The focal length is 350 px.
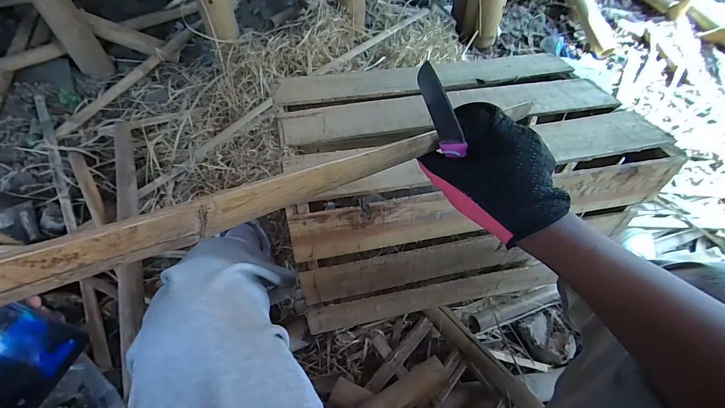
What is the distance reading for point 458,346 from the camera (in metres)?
0.67

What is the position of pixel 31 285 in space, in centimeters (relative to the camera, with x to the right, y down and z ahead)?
(-12.2, 3.0, 12.9)

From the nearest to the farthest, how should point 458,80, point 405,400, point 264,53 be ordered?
point 405,400, point 458,80, point 264,53

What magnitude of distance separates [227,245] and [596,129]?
1.965 ft

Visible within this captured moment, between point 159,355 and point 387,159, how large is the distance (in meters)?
0.24

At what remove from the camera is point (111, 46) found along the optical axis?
4.240ft

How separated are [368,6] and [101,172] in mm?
1093

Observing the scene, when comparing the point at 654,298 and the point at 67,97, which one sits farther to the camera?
the point at 67,97

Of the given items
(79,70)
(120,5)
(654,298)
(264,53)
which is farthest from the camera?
(120,5)

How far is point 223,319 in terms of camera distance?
0.30 m

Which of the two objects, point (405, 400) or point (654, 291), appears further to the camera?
point (405, 400)

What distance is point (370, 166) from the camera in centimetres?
25.5

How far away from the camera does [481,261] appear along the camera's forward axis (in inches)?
24.34

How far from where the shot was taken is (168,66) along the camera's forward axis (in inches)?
49.39

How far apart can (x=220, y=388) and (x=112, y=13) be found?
1.82m

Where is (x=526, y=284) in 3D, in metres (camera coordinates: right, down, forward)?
(0.339, 0.168, 0.727)

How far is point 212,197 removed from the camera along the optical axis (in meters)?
0.17

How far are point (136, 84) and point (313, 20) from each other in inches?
25.44

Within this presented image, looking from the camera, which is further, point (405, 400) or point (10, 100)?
point (10, 100)

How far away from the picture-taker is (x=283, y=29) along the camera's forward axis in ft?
3.66

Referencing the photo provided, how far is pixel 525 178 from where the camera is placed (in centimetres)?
29.3

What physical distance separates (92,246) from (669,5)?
2204mm

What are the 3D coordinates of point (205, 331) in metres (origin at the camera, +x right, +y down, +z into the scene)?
(-0.128, 0.104, 0.285)
